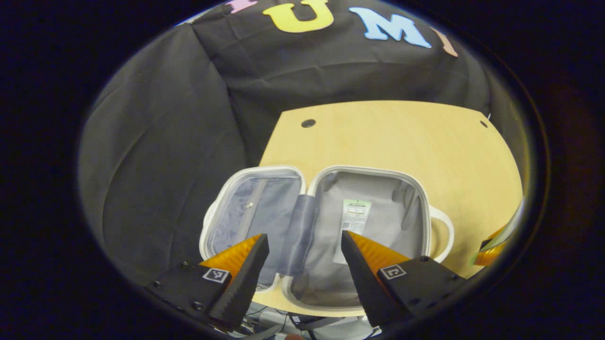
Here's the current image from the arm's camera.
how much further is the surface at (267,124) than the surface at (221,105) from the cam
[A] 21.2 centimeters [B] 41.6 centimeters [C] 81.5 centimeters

[A] 21.2 centimeters

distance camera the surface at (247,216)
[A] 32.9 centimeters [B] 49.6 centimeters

[A] 32.9 centimeters

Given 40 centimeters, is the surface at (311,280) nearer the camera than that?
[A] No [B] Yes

[B] Yes

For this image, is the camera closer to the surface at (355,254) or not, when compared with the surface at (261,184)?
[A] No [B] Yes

[B] Yes

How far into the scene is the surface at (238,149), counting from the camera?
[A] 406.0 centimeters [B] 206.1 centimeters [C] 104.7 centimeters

[C] 104.7 centimeters

